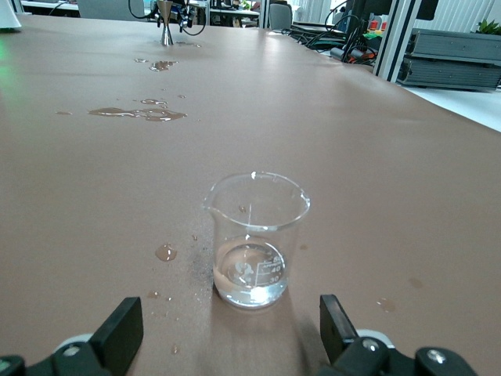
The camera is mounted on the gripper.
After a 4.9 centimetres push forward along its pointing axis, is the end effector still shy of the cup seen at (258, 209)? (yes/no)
Yes.

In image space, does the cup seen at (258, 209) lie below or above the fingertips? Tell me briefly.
In the 2D image, the cup seen at (258, 209) is above the fingertips.

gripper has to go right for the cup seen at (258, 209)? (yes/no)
Yes.

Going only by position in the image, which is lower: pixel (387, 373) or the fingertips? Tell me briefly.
Pixel (387, 373) is lower in the image.

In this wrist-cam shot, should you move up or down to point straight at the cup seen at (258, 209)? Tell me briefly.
Looks like up.

